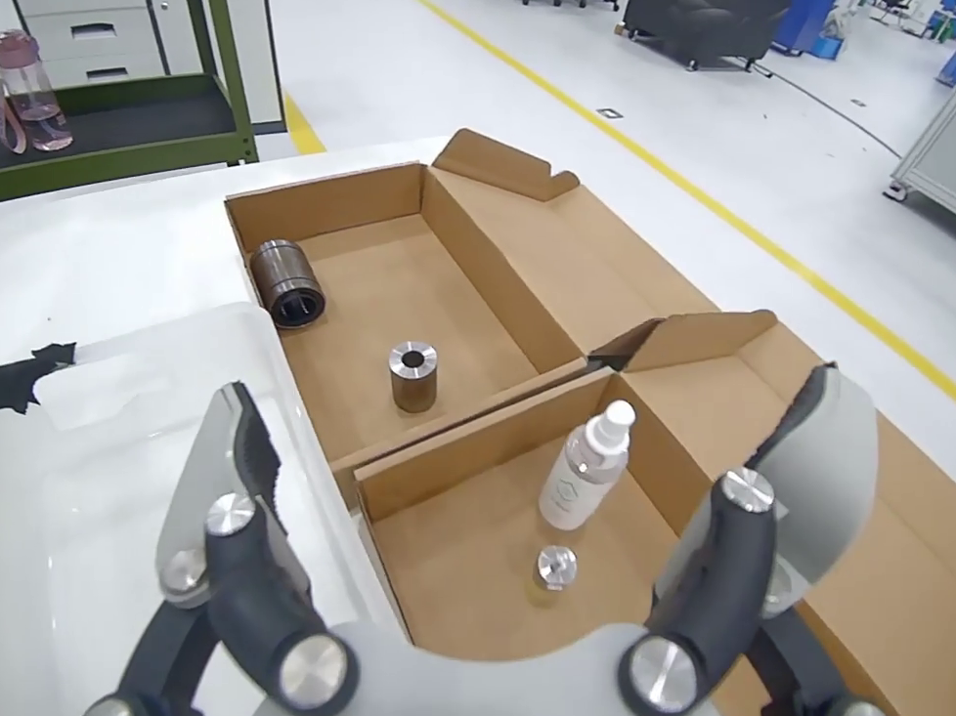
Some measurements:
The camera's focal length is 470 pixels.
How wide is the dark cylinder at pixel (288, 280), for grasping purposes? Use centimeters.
I'd estimate 5.0 cm.

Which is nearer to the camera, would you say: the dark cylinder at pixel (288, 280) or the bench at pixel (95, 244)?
The dark cylinder, I think.

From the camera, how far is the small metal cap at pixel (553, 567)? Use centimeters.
Close to 29.8 cm.

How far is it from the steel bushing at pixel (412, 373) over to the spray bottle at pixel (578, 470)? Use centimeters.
Estimated: 15.3 cm.

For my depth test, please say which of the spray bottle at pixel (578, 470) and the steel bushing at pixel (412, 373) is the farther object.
The more distant is the steel bushing.

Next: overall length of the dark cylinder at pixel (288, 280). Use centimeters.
It comes to about 8.5 cm.

